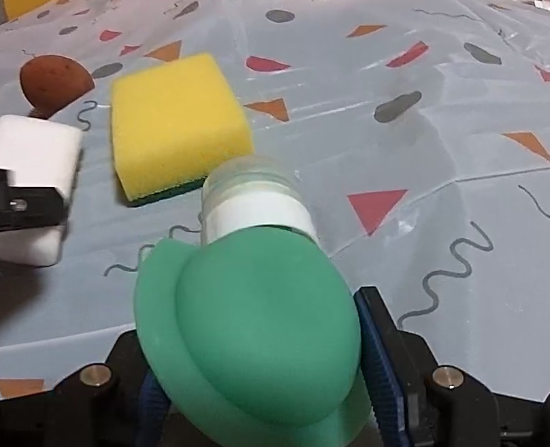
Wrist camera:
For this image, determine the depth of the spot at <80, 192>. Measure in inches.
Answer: 8.6 inches.
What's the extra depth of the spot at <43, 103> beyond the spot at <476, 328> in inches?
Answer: 5.2 inches.
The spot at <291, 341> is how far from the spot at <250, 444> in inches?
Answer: 1.1 inches.
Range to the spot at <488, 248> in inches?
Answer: 6.3 inches.
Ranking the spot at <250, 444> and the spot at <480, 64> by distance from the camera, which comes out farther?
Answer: The spot at <480, 64>.
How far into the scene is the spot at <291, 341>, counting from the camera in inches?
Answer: 3.7 inches.
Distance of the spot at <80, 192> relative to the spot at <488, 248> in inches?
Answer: 8.2 inches.
